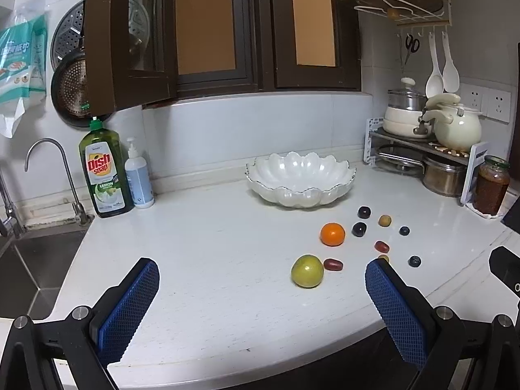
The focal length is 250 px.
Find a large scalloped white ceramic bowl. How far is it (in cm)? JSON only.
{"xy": [295, 181], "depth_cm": 71.6}
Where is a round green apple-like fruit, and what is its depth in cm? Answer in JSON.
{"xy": [306, 269], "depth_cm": 33.7}
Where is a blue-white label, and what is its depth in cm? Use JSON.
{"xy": [139, 177], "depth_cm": 58.0}
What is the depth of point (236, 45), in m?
0.755
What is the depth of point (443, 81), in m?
0.560
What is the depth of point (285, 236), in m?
0.482
